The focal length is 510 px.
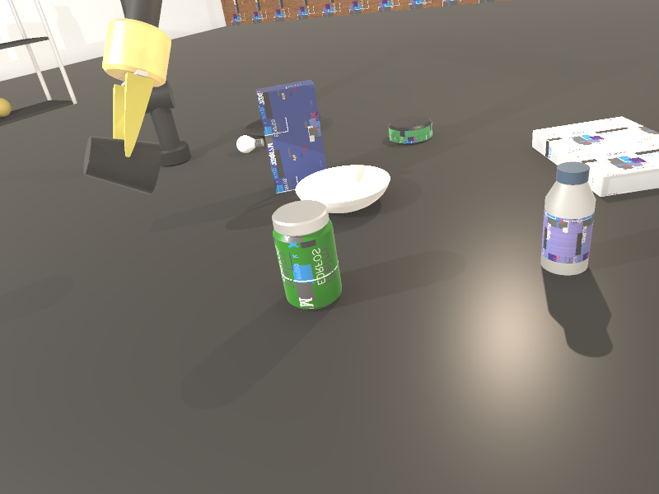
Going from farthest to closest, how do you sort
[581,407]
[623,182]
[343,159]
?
[343,159] > [623,182] > [581,407]

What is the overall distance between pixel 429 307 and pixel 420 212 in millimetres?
227

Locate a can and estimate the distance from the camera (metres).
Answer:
(410, 130), 0.972 metres

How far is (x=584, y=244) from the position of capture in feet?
1.745

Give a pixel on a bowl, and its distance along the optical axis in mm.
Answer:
(344,187), 829 mm

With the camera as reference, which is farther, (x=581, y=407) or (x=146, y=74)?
(x=146, y=74)

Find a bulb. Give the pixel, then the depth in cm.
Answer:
(248,143), 107.0 cm

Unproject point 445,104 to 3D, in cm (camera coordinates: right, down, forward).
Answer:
(27.4, -33.7, 120.6)

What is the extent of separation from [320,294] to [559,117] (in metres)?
0.729

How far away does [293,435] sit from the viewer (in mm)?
411

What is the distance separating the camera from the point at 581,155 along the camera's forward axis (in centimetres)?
75.4

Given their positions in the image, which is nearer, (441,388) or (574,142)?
(441,388)

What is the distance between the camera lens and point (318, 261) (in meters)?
0.525

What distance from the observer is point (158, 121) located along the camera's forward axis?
1048 mm

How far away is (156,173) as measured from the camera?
0.661 m

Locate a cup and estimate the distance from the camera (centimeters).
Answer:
[122,167], 64.4 centimeters

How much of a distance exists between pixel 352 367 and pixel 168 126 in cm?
77.6

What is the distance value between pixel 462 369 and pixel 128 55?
1.746 feet

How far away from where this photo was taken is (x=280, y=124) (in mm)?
811

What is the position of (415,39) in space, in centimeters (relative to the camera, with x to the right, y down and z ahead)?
(36.8, -88.9, 217.4)

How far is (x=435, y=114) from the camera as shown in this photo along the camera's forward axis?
3.778 ft
